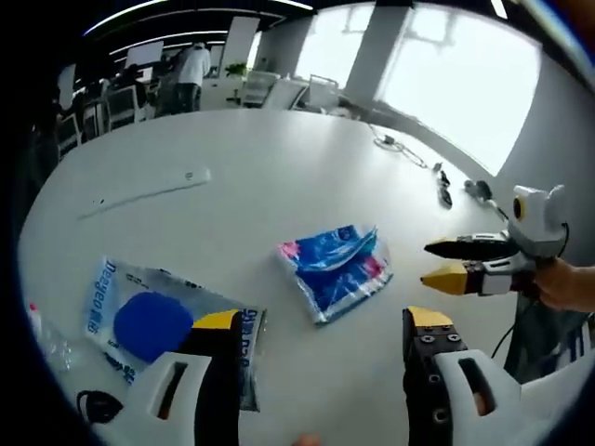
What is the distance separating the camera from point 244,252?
22.9 cm

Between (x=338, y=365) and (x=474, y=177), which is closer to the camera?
(x=338, y=365)

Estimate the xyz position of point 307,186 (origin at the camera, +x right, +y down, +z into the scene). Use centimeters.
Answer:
(-1.6, -8.1, 37.0)

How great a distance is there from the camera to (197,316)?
14.8 cm

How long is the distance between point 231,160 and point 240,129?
221mm

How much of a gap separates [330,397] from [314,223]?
235 millimetres

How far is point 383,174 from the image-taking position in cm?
52.6

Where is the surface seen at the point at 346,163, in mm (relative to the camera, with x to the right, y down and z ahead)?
(81, -172, 501)

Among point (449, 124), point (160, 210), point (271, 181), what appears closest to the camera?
point (160, 210)

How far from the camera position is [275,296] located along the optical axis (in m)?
0.200

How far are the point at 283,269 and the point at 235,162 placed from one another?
10.69 inches

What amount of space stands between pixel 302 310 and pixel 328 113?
1883 millimetres

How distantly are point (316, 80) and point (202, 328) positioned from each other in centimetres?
218.3

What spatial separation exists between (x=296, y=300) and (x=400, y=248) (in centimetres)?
20.0

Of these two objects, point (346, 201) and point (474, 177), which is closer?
point (346, 201)

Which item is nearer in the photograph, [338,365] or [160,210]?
[338,365]

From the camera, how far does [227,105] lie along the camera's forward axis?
7.682 feet

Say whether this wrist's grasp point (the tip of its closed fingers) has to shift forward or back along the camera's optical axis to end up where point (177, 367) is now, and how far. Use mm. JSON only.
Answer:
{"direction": "back", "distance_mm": 78}

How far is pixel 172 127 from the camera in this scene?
461 millimetres

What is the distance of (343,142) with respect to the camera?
64.0 cm

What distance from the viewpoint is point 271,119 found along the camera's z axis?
66.4 cm

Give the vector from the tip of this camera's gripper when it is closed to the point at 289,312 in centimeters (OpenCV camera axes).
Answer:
(-2.5, 3.7, 6.7)

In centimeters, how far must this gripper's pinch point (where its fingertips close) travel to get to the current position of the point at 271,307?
8.5

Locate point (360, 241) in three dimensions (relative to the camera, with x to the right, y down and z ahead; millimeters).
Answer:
(54, 15, 237)

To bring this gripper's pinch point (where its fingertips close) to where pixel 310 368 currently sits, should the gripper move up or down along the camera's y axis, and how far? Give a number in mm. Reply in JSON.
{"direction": "down", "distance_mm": 82}

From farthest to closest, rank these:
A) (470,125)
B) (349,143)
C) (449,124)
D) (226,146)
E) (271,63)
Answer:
(271,63), (449,124), (470,125), (349,143), (226,146)

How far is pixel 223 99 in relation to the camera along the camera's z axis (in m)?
2.240
